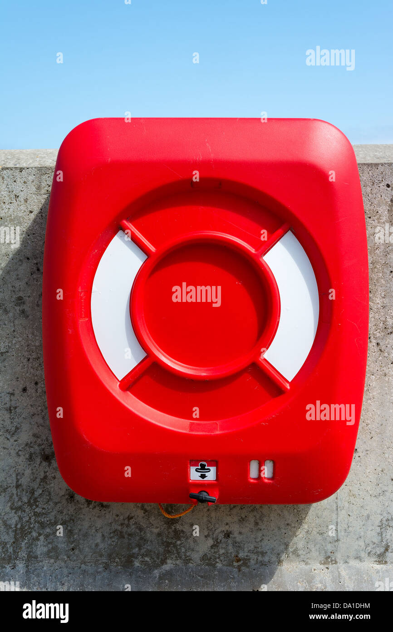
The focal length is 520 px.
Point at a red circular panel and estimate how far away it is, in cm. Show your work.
Pixel: (205, 307)
Edge pixels: (132, 309), (278, 304)
Span in pixels = √((278 − 132)² + (309 − 304)²) = 146 px
True span ≈ 34.4 cm
Depth = focal length × true span / span in pixels = 520 × 34.4 / 146 = 122.5 cm
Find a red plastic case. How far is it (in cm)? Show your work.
Pixel: (203, 308)
Edge pixels: (207, 119), (210, 495)
Span in pixels = √((210 − 207)² + (495 − 119)²) = 376 px
True span ≈ 88.2 cm
Depth = focal length × true span / span in pixels = 520 × 88.2 / 376 = 122.0 cm
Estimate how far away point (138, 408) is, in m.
1.230
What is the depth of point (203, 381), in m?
1.223
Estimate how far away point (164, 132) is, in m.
1.214
